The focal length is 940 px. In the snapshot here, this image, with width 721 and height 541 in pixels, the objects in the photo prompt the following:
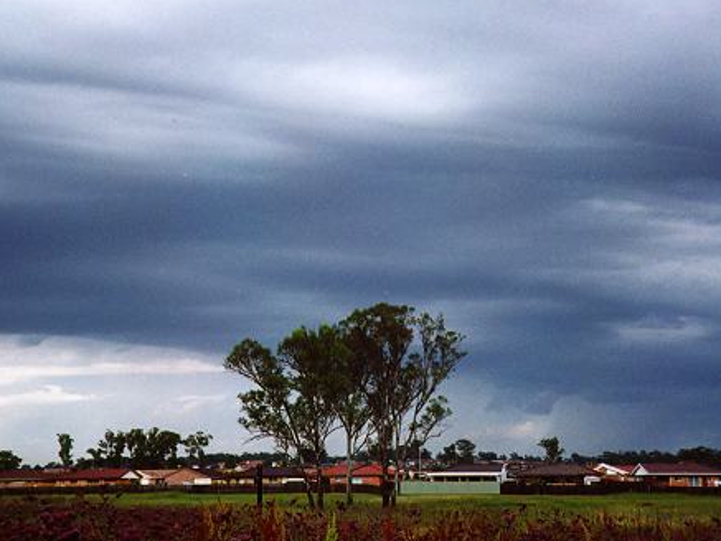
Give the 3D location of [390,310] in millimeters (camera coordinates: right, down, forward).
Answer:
(1714, 2361, 54117)

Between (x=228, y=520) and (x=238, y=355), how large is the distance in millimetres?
40884

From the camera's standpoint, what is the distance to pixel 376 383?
179ft

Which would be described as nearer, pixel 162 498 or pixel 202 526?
pixel 202 526

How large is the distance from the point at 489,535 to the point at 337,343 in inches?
1517

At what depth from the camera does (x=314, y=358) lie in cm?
4983

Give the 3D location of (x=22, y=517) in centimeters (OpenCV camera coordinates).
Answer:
(-323, 236, 903)

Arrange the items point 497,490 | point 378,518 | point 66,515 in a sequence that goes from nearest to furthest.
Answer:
point 66,515 → point 378,518 → point 497,490

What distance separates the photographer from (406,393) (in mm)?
55657

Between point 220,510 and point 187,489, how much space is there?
59.1m

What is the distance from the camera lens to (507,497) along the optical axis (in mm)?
57379

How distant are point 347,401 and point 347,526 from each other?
39622 millimetres

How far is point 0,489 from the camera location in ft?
102

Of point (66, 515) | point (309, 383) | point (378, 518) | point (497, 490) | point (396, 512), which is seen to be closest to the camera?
point (66, 515)

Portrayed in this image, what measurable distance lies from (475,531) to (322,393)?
127 feet

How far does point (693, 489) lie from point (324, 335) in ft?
85.3

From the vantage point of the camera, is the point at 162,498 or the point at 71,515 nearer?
the point at 71,515

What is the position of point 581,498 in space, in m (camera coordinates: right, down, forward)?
(10.81, 11.19, 45.99)

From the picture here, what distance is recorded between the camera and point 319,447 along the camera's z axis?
162 feet

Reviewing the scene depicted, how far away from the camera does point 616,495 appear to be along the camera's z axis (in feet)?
180

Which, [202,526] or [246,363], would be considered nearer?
[202,526]

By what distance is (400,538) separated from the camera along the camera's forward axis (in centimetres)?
1120

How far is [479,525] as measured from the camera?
12.4 m
